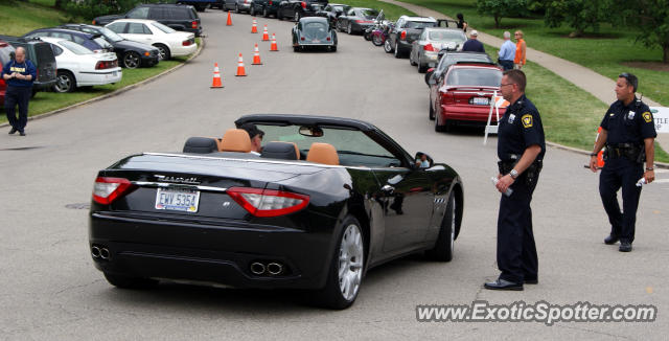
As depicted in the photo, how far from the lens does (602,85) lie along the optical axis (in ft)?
94.8

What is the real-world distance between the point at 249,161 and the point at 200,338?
1376 mm

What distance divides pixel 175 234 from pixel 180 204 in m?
0.21

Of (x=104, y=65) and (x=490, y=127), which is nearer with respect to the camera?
(x=490, y=127)

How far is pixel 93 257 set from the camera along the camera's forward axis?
21.7 ft

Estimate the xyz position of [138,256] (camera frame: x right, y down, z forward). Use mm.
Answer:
(-1316, 579, 6324)

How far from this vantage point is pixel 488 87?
20547 millimetres

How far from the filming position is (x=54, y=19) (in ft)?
146

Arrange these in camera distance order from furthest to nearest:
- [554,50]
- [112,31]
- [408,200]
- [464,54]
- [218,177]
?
[554,50] → [112,31] → [464,54] → [408,200] → [218,177]

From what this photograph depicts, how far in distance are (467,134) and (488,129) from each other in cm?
165

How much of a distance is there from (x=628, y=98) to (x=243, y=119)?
3.93 m

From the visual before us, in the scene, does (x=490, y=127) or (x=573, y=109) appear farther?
(x=573, y=109)

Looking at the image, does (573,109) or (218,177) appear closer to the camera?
(218,177)

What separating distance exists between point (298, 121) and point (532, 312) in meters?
2.48

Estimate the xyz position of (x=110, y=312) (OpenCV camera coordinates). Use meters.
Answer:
(-1.54, 0.97, 6.46)

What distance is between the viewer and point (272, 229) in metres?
6.13

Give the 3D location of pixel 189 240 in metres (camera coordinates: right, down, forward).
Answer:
(-0.95, 0.46, 6.20)

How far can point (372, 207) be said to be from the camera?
22.9 ft

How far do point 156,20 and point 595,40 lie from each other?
20.9 metres

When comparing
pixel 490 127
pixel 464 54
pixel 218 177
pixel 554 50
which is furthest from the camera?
pixel 554 50

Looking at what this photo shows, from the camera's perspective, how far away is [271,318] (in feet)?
21.0

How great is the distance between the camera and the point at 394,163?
8000 mm

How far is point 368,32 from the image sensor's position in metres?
46.2
